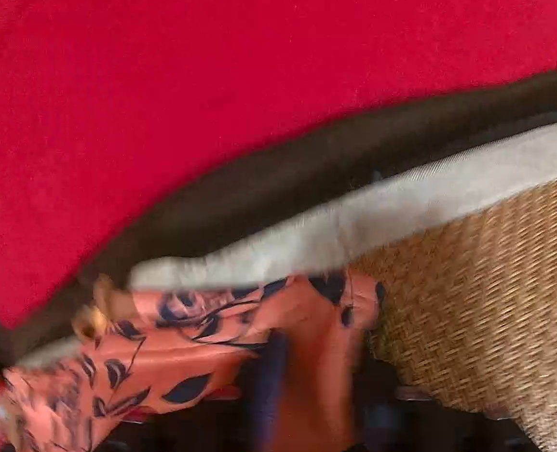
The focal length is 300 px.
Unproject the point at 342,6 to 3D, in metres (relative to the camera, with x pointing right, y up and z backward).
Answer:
(0.026, 0.103, -0.107)

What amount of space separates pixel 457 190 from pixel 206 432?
0.516 ft

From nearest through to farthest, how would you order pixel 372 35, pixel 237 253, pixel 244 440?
1. pixel 244 440
2. pixel 372 35
3. pixel 237 253

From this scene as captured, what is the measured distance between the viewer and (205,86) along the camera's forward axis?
0.436ft

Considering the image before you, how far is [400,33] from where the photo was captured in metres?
0.110

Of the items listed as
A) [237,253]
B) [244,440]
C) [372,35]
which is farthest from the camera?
[237,253]

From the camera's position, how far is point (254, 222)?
17.2 cm

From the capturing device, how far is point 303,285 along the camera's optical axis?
128 mm

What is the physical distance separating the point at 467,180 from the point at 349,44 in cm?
9.5

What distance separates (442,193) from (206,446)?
154mm

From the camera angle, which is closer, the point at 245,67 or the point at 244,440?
the point at 244,440

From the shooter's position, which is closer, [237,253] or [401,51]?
[401,51]

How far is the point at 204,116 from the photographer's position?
140 mm

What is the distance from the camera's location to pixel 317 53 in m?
0.120

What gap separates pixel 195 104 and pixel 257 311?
0.105 meters

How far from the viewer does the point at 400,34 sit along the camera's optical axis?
0.361 ft

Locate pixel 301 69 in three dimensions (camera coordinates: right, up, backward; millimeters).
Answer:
(9, 74, -125)

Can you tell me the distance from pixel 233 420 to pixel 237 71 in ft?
0.470

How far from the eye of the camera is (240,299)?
133 mm

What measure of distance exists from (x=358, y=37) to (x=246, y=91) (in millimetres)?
59

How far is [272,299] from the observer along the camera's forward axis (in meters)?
0.128

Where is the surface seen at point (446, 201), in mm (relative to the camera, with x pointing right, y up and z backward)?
(88, 15, -139)

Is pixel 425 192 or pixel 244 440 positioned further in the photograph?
pixel 425 192
